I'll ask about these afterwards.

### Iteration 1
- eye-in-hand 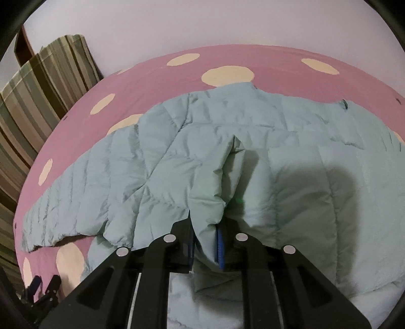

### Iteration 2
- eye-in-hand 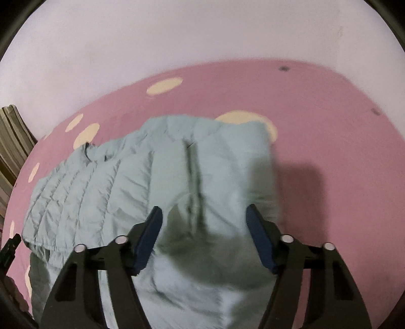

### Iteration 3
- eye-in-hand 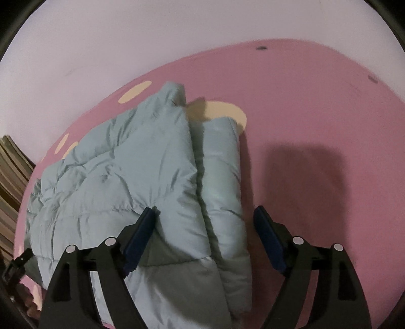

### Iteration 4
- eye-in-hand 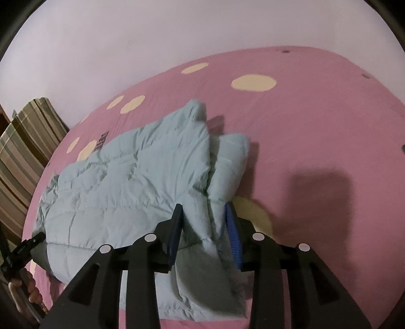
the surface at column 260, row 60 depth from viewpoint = 14.6 inches
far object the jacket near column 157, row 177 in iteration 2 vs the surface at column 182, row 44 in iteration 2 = the surface at column 182, row 44 in iteration 2
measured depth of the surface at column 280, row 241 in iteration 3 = 2.7 inches
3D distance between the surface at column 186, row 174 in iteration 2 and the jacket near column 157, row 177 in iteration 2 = 1.4 inches
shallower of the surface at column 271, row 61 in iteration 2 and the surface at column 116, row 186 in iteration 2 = the surface at column 116, row 186 in iteration 2
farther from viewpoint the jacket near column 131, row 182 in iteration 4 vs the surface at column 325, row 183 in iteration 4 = the jacket near column 131, row 182 in iteration 4
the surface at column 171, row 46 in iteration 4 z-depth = 20.2 inches
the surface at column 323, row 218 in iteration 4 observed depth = 4.2 inches
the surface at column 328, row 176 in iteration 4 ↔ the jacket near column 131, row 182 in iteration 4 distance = 8.9 inches
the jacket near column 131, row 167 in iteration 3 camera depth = 5.5 inches
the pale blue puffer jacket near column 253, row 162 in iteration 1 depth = 4.7 inches
